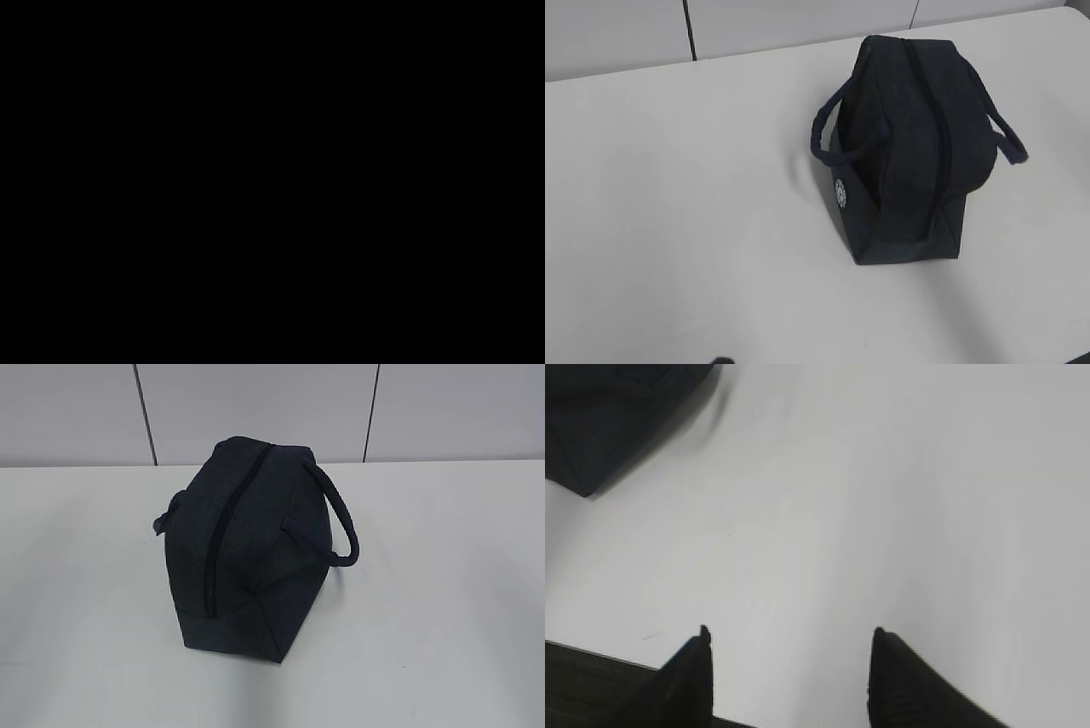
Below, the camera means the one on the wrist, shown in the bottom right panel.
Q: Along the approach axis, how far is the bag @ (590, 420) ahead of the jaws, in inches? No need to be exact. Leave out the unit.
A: 12
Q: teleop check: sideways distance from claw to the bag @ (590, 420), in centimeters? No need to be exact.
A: left 16
